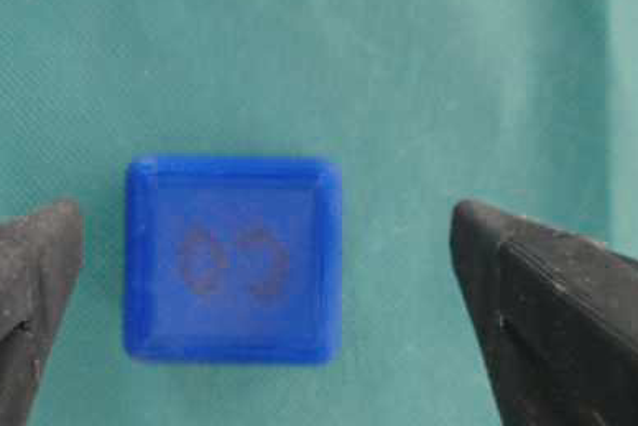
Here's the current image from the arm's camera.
[request] What's the actual width across the blue block?
[A] 12 millimeters
[B] 18 millimeters
[C] 26 millimeters
[D] 37 millimeters
[reply] D
[request] Tell me the distance from the viewpoint to the blue block.
[A] 118 millimeters
[B] 277 millimeters
[C] 77 millimeters
[D] 181 millimeters
[reply] D
